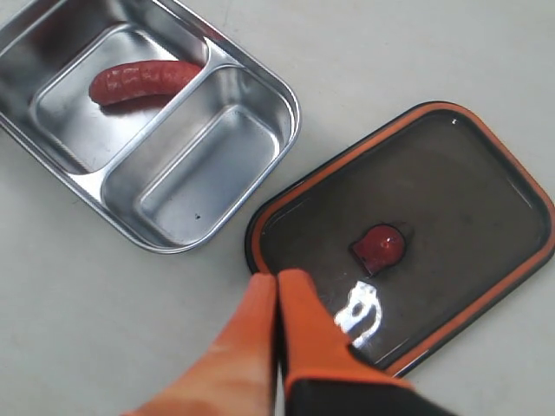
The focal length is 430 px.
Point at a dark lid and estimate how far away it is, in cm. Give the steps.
Pixel: (460, 186)
Endpoints: (337, 155), (471, 323)
Apparent span = √((471 - 337)² + (323 - 155)²) = 215 px
Actual span ≈ 16.2 cm
Depth = focal length · actual span / apparent span = 430 · 16.2 / 215 = 32.4 cm
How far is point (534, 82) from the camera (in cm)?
38.4
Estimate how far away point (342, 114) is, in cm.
37.3
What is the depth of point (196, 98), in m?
0.330
